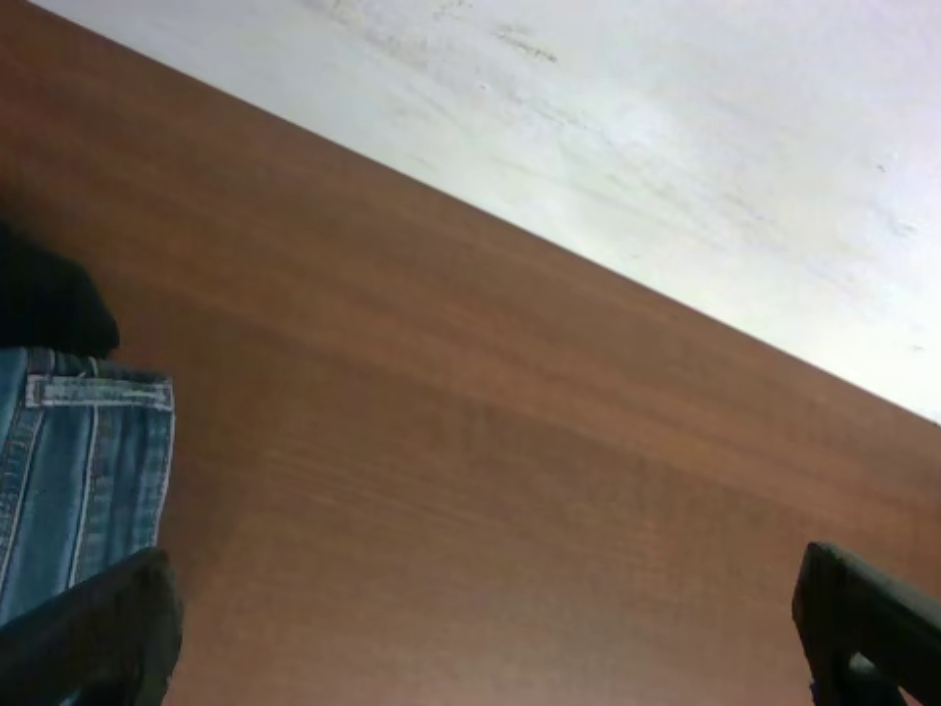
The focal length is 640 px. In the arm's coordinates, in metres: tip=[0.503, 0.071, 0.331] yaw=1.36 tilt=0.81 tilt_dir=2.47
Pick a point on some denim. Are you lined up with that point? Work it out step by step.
Denim: at (16, 434)
Going straight down, the gripper lands at: (253, 528)
Offset right in the image: about -0.107 m
Offset up in the image: about 0.038 m
Image right, in the arm's axes = (cos(yaw), sin(yaw)) = (cos(1.36), sin(1.36)) = (0.209, 0.978)
Image up, in the arm's axes = (-sin(yaw), cos(yaw)) = (-0.978, 0.209)
Move = offset right * image right + offset up * image up = -0.107 * (0.209, 0.978) + 0.038 * (-0.978, 0.209) = (-0.060, -0.097) m
Goal = tip + move = (0.503, 0.071) + (-0.060, -0.097) = (0.443, -0.026) m
Distance to move = sqrt((-0.060)^2 + (-0.097)^2) = 0.114 m
Lined up (within 0.02 m)? 0.114 >= 0.02, so no
